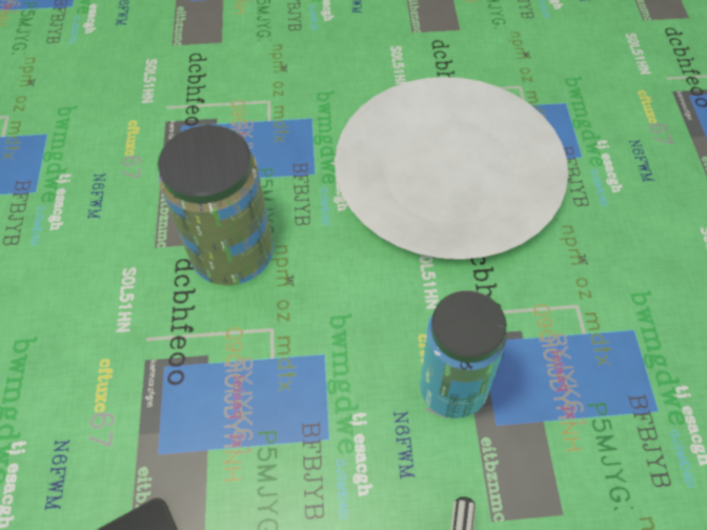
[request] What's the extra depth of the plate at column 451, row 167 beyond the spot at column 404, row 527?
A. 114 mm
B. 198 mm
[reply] B
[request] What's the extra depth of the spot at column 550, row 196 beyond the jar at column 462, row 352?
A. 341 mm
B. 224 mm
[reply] B
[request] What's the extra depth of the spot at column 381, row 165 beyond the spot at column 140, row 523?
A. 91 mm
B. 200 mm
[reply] B
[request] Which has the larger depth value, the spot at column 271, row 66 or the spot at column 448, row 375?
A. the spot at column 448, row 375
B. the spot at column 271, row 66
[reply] B
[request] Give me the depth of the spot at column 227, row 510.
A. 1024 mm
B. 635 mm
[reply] B
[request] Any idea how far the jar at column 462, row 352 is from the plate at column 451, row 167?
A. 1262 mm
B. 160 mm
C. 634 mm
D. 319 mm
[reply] D
